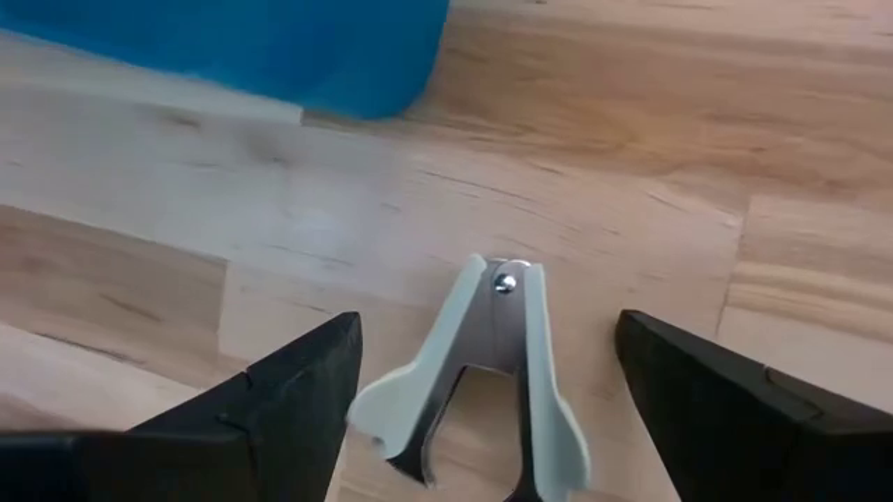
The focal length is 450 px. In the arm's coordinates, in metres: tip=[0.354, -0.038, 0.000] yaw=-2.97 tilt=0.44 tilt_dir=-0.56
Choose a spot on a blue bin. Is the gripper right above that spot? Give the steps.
Blue bin: at (329, 55)
Spot straight below the gripper: (500, 329)
Gap right in the image: about -0.052 m
Gap up in the image: about 0.073 m
Image right, in the arm's axes = (cos(yaw), sin(yaw)) = (cos(-2.97), sin(-2.97)) = (-0.985, -0.171)
Image up, in the arm's axes = (-sin(yaw), cos(yaw)) = (0.171, -0.985)
Move = gap right * image right + gap up * image up = -0.052 * (-0.985, -0.171) + 0.073 * (0.171, -0.985) = (0.064, -0.063) m
Target = tip + move = (0.354, -0.038) + (0.064, -0.063) = (0.418, -0.101) m
Length of the move = sqrt(0.064^2 + (-0.063)^2) = 0.090 m
Lined up (within 0.02 m)? 0.090 >= 0.02, so no
